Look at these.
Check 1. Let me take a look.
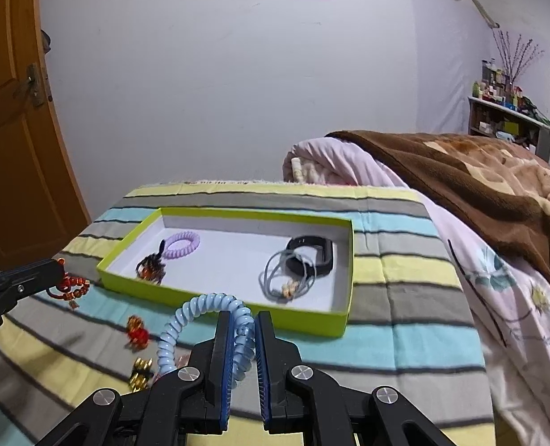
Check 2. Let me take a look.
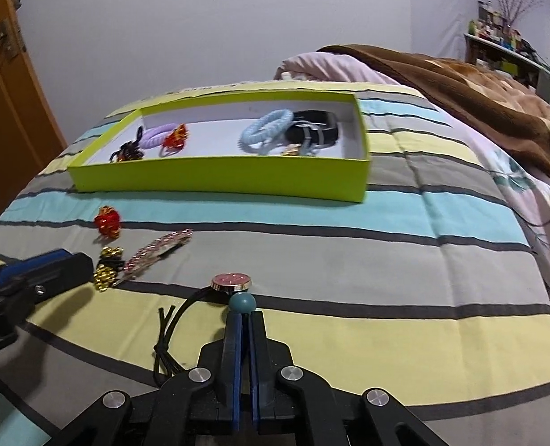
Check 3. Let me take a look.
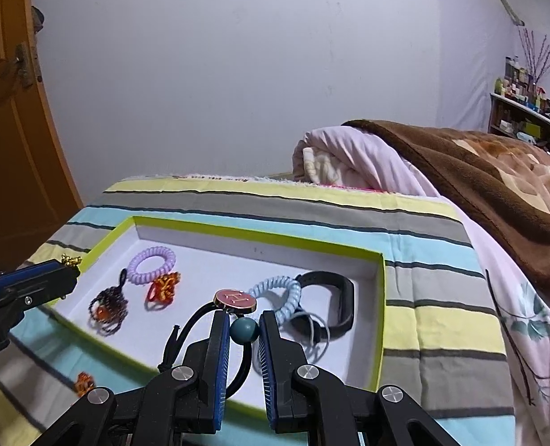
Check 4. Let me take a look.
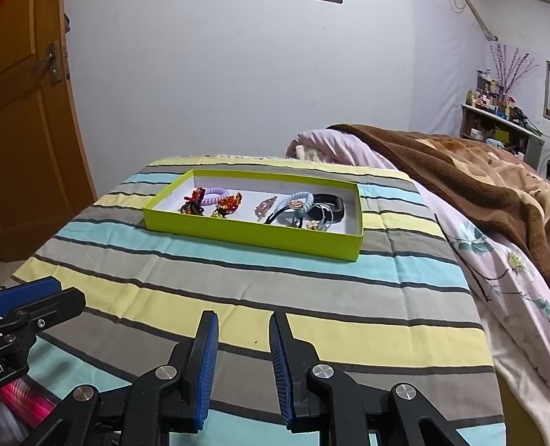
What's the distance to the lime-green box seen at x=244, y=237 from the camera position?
Around 0.319 m.
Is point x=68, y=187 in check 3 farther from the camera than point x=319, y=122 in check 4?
No.
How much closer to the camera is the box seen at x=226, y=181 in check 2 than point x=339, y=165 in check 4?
0.368 m.
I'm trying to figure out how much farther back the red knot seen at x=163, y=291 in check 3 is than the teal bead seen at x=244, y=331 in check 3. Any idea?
Around 0.118 m.
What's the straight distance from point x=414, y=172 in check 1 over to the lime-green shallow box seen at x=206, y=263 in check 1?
Around 0.542 m.
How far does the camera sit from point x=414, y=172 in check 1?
Around 0.606 m.
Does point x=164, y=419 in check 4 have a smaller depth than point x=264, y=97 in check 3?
Yes.
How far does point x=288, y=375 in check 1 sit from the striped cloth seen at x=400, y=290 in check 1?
Around 0.227 m.
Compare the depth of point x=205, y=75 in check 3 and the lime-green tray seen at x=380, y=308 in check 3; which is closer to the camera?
The lime-green tray seen at x=380, y=308 in check 3.
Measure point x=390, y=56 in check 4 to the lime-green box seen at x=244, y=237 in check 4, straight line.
Around 1.794 m.
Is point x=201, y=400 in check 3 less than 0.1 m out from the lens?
Yes.
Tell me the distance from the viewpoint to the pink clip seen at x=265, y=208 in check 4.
Around 0.393 m.
